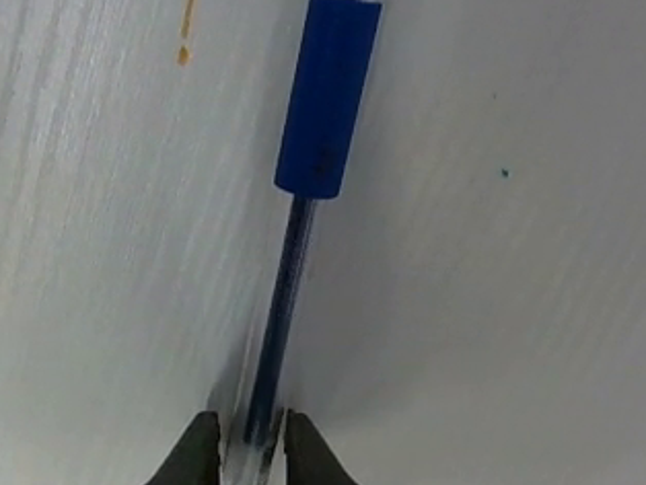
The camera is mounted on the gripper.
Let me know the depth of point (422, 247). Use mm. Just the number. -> 138
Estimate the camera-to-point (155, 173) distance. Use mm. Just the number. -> 130
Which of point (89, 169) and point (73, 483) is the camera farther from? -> point (73, 483)
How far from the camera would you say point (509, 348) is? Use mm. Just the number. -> 146
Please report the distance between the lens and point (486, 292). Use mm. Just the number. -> 142
